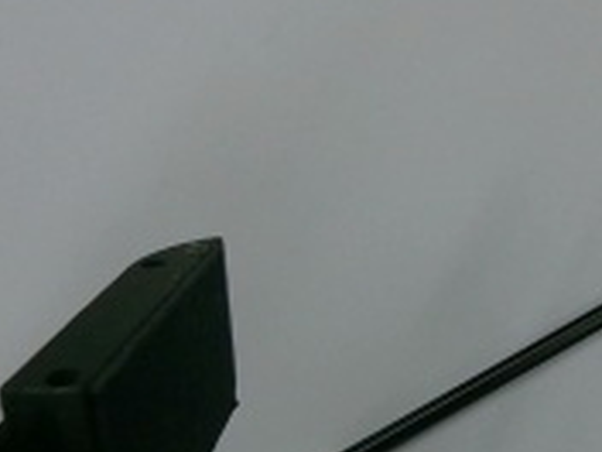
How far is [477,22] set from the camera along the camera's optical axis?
23.8cm

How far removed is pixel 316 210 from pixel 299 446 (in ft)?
0.227

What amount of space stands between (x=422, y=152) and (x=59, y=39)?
0.142m

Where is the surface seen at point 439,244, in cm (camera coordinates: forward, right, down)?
(21.3, 4.0, 0.6)

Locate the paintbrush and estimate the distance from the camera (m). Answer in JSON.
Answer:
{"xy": [490, 374], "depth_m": 0.192}

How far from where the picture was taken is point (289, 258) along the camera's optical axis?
0.739ft

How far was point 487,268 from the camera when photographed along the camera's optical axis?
206mm

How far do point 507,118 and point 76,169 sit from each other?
14.1cm

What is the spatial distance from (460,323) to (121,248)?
0.108m

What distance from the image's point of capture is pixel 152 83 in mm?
266

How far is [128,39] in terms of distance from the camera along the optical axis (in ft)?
0.906

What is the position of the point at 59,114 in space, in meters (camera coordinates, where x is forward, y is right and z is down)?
(0.271, -0.080, -0.038)

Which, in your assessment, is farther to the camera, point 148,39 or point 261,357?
point 148,39

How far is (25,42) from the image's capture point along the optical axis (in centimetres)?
28.9

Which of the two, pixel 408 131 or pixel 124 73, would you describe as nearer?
pixel 408 131

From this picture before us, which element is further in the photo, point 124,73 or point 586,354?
point 124,73

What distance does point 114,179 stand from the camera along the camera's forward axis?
25.4cm

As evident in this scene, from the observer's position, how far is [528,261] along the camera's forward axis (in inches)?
7.97
